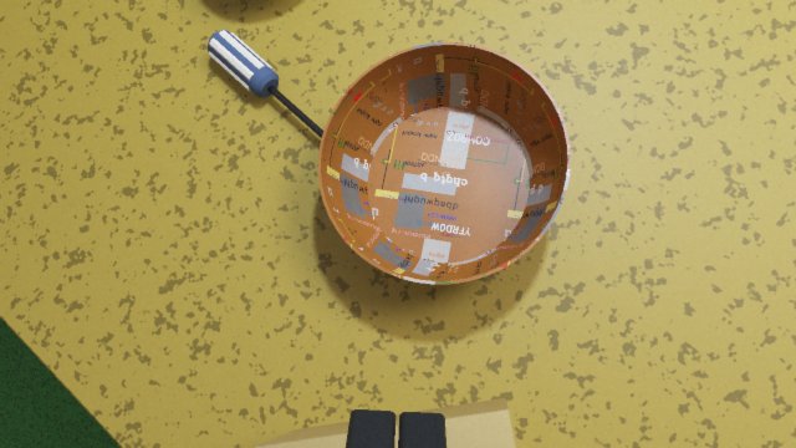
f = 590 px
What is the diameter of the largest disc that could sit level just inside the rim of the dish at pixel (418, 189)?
138mm
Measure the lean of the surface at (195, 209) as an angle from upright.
90°
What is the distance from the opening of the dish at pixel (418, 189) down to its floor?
51mm
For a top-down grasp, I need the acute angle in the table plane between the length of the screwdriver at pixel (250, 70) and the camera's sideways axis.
43°
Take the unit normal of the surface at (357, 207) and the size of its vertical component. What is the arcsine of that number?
25°
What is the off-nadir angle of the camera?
15°
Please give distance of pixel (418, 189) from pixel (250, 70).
140mm
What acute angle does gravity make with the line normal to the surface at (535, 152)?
64°
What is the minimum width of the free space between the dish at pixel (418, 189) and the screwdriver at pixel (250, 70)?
17mm
